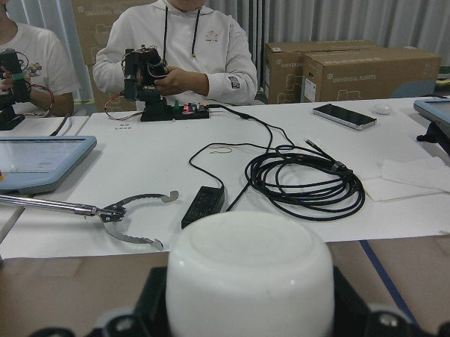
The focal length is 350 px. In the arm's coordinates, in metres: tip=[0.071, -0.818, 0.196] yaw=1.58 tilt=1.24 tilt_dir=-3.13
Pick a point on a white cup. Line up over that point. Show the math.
White cup: pixel (250, 273)
Where the gripper would land: (243, 282)
Gap right in the image ~ 0.000 m
Gap up in the image ~ -0.040 m (measured parallel to the ground, though from here the point appears above the landing spot)
Image right, in the arm's axes = (cos(yaw), sin(yaw)) = (cos(1.58), sin(1.58)) = (-0.009, 1.000)
Image up, in the arm's axes = (-sin(yaw), cos(yaw)) = (-1.000, -0.009)
Move = gap right * image right + gap up * image up = 0.000 * (-0.009, 1.000) + (-0.040) * (-1.000, -0.009) = (0.040, 0.000) m
Target = tip + move = (0.071, -0.818) + (0.040, 0.000) = (0.111, -0.818) m
Distance to move = sqrt(0.040**2 + 0.000**2) = 0.040 m
Lined up to begin with (within 0.02 m)? 0.040 >= 0.02, so no
